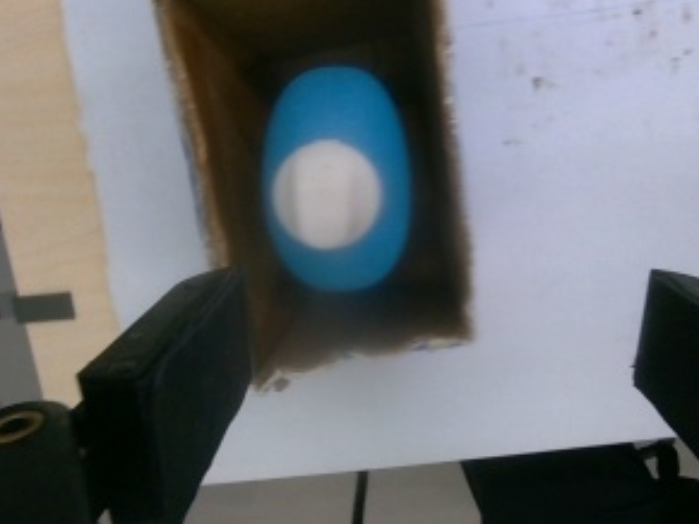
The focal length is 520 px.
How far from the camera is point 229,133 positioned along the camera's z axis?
22.8 cm

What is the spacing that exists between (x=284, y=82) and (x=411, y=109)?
8.3cm

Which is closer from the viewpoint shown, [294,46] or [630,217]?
[294,46]

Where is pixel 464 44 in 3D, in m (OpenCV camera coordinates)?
(0.075, -0.141, 0.332)

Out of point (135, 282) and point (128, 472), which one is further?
point (135, 282)

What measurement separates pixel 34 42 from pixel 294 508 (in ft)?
3.40

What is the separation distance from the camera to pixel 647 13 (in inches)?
12.51

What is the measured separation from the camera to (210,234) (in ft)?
0.66

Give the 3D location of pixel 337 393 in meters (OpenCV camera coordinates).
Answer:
(-0.008, 0.095, 0.380)

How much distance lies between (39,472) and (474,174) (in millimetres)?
319

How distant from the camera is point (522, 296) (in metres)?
0.35

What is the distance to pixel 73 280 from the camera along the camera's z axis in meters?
0.40

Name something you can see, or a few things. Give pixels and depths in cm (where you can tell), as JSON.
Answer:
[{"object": "carton", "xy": [435, 155]}, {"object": "blue bottle", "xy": [339, 246], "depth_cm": 15.9}, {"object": "white cap", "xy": [327, 193], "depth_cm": 15.4}]

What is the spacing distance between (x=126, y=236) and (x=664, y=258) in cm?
37.7

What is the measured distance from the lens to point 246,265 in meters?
0.22

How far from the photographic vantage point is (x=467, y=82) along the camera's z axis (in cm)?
33.5

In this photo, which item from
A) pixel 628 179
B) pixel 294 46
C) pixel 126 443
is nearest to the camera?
pixel 126 443

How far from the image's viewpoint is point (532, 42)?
327mm
